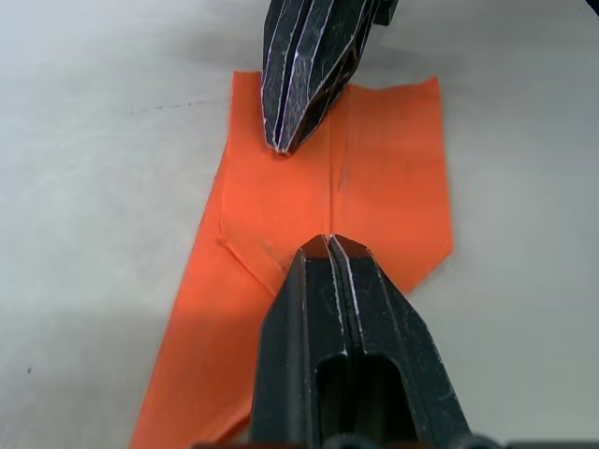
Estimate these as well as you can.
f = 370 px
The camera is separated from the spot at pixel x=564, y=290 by 96 millimetres.
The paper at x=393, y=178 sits 117 millimetres from the camera.
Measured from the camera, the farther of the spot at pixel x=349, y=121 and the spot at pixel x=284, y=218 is the spot at pixel x=349, y=121.
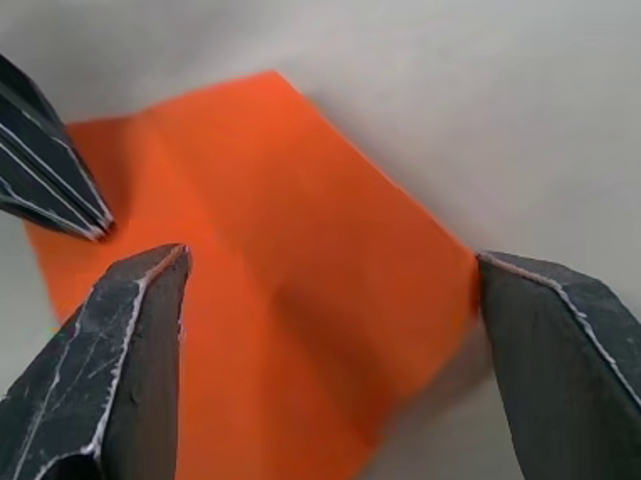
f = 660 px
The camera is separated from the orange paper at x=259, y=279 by 113 millimetres.
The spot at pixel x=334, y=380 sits 102 millimetres from the camera.
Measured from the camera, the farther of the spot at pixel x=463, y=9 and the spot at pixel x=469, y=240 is the spot at pixel x=463, y=9.
